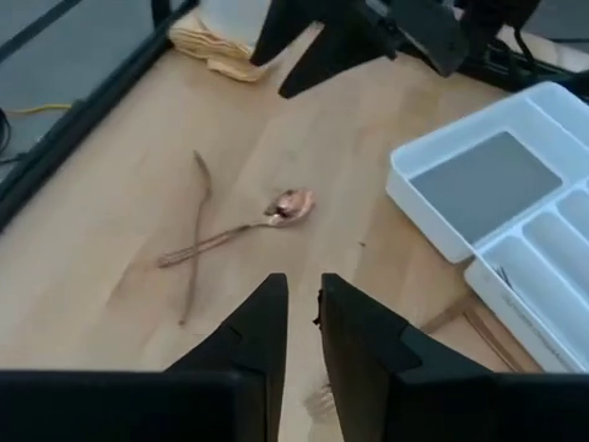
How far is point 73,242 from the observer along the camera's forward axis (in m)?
0.335

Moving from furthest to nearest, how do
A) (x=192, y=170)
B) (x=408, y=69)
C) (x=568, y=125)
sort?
(x=408, y=69) → (x=568, y=125) → (x=192, y=170)

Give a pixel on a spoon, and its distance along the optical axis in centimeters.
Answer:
[292,208], 39.0 centimeters

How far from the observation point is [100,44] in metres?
1.738

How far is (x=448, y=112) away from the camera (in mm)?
531

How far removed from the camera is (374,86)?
53.2cm

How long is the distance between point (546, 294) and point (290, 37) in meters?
0.317

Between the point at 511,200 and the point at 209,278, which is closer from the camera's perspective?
the point at 209,278

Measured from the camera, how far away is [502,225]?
0.423 meters

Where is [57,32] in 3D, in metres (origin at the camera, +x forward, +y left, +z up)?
(1.733, 1.078, 0.855)

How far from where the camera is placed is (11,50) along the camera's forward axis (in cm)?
161.8

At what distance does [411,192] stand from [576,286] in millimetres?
189

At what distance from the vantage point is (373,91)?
52.5cm

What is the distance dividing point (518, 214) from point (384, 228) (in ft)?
0.523

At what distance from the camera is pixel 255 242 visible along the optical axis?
0.372 m

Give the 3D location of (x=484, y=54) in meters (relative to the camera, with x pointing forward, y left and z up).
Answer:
(0.574, -0.266, 0.234)

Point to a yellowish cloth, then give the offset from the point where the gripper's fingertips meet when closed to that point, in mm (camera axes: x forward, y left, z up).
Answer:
(225, 38), offset (360, 87, 237)

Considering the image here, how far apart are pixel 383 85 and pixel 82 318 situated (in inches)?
17.71

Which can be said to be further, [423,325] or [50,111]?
[50,111]
